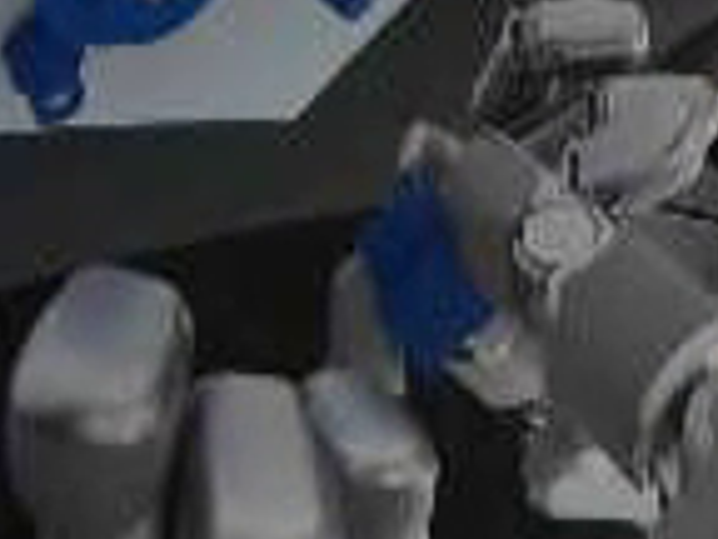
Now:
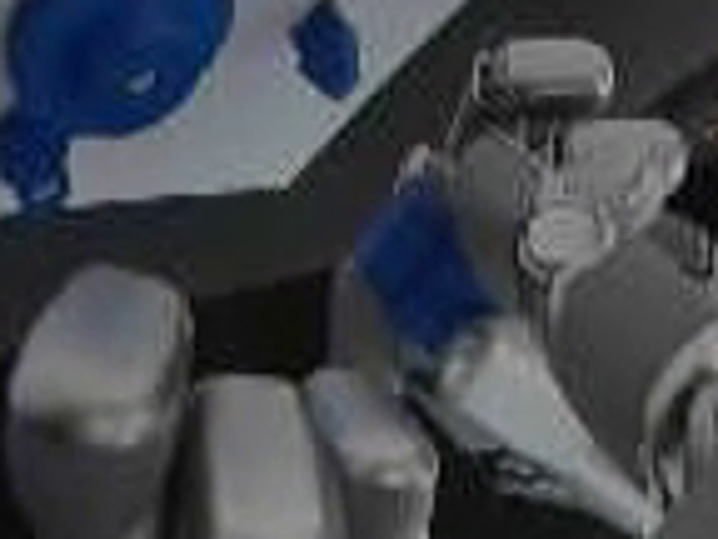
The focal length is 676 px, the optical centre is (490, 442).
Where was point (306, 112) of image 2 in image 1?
[321, 35]
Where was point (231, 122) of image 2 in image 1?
[246, 40]
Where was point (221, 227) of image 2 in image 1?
[228, 158]
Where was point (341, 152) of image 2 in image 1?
[353, 82]
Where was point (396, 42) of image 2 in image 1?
out of view
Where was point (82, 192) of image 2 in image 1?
[94, 105]
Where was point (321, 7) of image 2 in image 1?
out of view
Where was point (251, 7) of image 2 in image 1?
out of view
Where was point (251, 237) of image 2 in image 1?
[261, 172]
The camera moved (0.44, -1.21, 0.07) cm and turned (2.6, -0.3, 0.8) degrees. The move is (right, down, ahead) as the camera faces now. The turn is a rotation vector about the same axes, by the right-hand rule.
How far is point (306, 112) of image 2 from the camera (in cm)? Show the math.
Match in image 1: (321, 35)
Lens distortion: too large to triangulate
Depth ≈ 26.9 cm
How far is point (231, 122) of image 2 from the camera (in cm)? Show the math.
Match in image 1: (246, 40)
Lens distortion: too large to triangulate
Depth ≈ 23.8 cm
